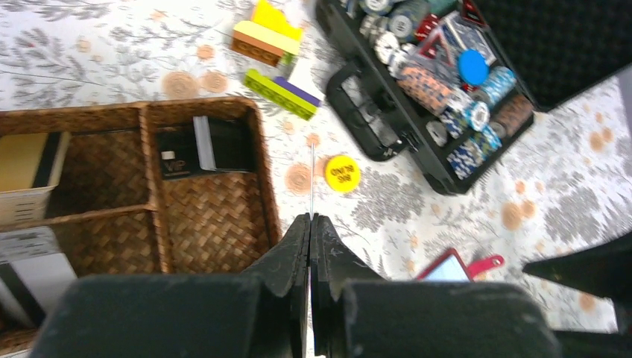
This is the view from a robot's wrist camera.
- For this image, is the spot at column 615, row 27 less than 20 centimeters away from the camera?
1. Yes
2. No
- 2
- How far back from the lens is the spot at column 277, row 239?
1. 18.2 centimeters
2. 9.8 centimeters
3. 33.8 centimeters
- 3
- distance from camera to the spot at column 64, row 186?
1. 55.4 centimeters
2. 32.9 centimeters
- 2
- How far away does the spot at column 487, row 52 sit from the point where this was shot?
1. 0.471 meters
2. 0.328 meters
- 1
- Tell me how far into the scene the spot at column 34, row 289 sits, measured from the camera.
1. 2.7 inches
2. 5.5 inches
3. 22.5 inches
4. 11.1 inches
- 4
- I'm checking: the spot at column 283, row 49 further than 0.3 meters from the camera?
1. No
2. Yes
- 2
